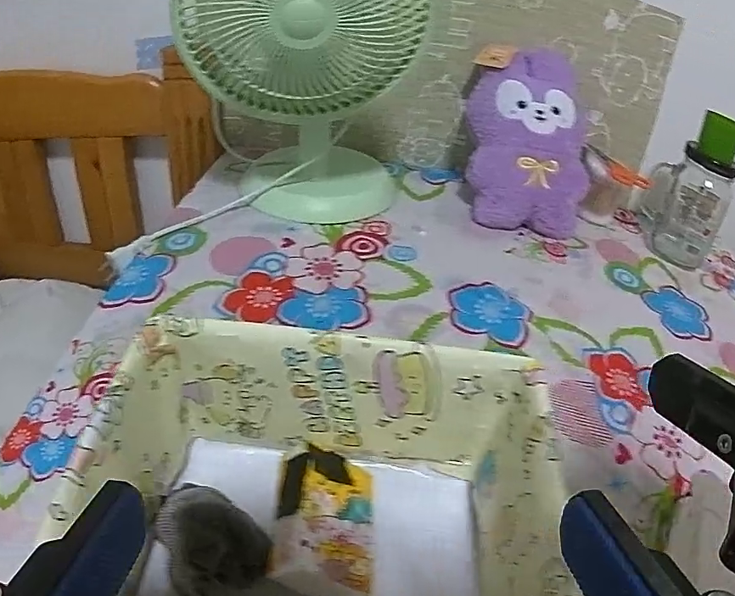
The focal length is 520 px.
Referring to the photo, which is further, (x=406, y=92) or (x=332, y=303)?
(x=406, y=92)

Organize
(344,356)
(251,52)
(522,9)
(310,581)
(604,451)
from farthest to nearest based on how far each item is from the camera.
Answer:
(522,9), (251,52), (604,451), (344,356), (310,581)

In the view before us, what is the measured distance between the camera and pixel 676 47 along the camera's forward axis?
20.72 inches

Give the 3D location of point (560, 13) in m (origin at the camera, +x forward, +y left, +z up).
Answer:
(0.531, -0.233, 0.347)

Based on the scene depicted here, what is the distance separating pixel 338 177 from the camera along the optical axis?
1.853 feet

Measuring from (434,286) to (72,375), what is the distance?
307 millimetres

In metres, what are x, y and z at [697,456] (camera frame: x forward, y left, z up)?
(0.325, -0.252, -0.114)

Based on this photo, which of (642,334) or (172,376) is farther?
(642,334)

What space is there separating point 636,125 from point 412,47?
1.216ft

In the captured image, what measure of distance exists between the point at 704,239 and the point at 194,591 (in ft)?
1.980

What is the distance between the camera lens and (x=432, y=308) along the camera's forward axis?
0.433 meters

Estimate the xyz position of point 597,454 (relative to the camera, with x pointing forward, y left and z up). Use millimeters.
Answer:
(323, -159, -105)

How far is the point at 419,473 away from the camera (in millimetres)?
289

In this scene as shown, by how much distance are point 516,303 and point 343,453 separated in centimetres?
23.7

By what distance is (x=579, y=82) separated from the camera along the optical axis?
0.580 meters

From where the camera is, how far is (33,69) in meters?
0.588

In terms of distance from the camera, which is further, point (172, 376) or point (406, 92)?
point (406, 92)

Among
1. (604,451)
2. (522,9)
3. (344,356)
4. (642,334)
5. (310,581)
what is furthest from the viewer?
(522,9)

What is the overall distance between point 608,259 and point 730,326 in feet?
0.528

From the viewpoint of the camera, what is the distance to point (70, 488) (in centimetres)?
16.4

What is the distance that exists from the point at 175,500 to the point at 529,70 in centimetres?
56.0

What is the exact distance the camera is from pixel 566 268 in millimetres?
510

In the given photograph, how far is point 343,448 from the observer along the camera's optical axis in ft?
0.915
